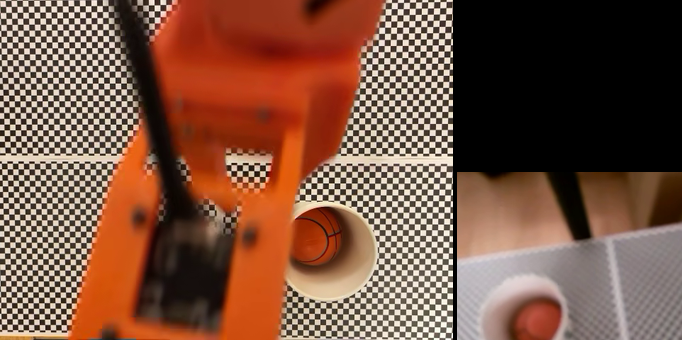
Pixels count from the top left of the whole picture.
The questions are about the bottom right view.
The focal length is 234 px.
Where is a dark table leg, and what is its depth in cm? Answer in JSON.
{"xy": [566, 187], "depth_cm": 26.8}
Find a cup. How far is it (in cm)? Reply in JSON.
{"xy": [495, 314], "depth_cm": 26.1}
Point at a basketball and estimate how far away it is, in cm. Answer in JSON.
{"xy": [536, 325], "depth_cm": 26.2}
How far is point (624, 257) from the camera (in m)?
0.346
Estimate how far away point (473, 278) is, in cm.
36.2
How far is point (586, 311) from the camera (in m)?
0.328
